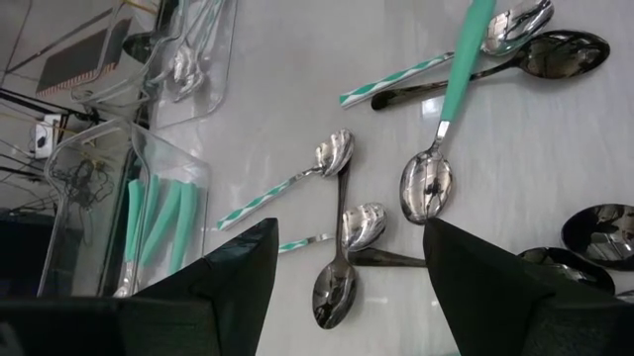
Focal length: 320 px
Q1. From which side of the photo should a sideways-moving cover start so that the dark spoon at x=335, y=282 stays visible longer than the plain teal handle at x=458, y=80, right or left?
a: right
b: left
A1. a

Q2. If a scanner swept across the photo starting from its right edge, which would it reach first, the dark spoon at x=335, y=282 or the plain teal handle at x=458, y=80?
a: the dark spoon
b: the plain teal handle
A2. b

